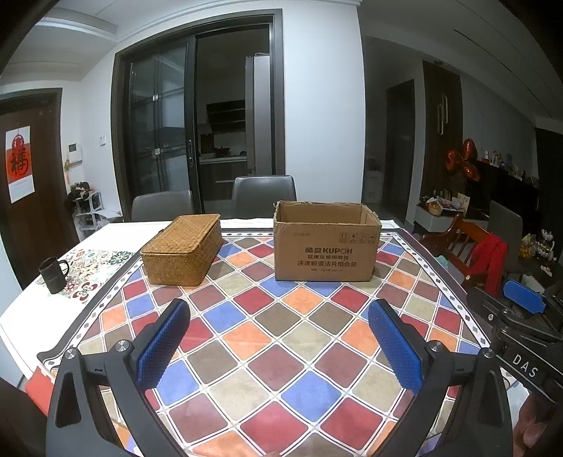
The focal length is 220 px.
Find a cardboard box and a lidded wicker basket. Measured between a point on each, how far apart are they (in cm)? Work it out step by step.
Cardboard box: at (327, 242), depth ≈ 44.8 cm
Lidded wicker basket: at (183, 248), depth ≈ 46.8 cm
Difference across the image ≈ 32.2 cm
Depth difference = 46.8 − 44.8 = 2.0 cm
Total distance = √(difference across the image² + depth difference²) = √(32.2² + 2.0²) = 32.3 cm
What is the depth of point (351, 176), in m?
1.53
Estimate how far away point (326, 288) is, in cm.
48.1
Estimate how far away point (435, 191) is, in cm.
217.7
